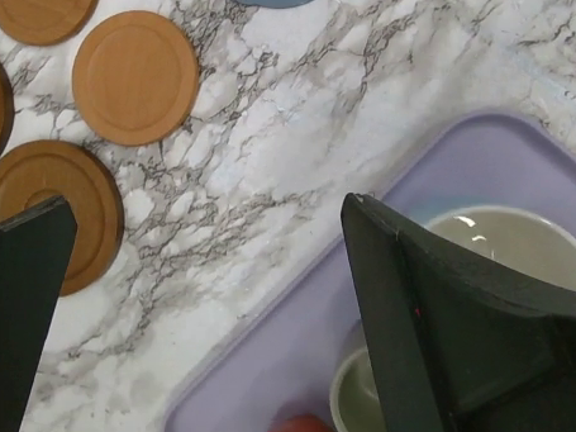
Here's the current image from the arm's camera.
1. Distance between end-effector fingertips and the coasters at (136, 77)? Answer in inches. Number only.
7.9
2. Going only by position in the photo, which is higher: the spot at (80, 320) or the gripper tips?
the gripper tips
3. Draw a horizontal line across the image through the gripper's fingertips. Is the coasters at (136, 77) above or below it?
above
